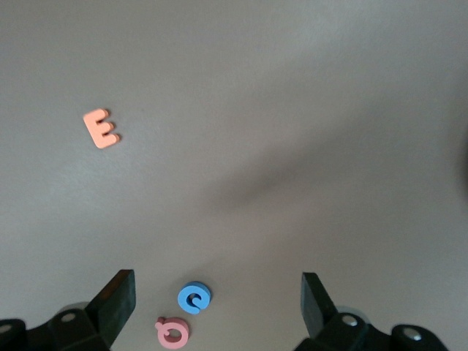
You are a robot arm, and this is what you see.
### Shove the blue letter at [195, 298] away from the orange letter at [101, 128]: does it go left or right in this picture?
right

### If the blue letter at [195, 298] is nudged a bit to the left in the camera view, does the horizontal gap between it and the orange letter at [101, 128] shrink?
yes

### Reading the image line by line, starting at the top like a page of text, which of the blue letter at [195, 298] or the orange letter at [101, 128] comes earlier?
the orange letter

